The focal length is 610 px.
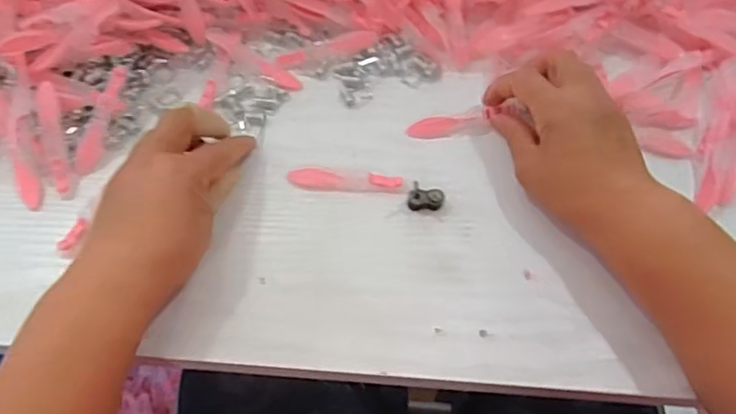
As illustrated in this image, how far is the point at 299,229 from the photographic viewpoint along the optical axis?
1.310 feet

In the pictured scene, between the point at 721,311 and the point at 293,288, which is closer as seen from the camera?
the point at 721,311

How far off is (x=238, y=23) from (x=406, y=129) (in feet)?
0.50

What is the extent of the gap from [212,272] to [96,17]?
0.625ft

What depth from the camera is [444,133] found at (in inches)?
17.13

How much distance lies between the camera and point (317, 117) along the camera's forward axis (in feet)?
1.44

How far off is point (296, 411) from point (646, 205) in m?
0.30

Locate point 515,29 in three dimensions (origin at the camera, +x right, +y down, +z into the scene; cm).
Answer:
(11.0, -13.3, 45.3)

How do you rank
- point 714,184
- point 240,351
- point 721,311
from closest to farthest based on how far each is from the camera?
point 721,311 → point 240,351 → point 714,184

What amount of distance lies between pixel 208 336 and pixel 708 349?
11.00 inches

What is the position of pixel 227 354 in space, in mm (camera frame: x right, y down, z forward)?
(-84, 88, 365)

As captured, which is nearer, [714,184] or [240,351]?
[240,351]

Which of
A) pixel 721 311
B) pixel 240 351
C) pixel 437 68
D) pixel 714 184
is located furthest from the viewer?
pixel 437 68

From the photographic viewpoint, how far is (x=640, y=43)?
45.6cm

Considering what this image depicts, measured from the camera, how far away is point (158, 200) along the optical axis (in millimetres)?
343

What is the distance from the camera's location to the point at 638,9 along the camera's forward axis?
45.8 cm

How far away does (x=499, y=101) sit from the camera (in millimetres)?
427

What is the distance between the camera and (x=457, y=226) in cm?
40.1

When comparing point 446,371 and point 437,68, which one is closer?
point 446,371

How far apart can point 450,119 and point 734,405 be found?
0.24 m

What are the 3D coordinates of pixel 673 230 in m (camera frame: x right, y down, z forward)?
(0.170, 0.013, 0.345)

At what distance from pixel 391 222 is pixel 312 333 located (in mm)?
88

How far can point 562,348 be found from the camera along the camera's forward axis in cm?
36.5
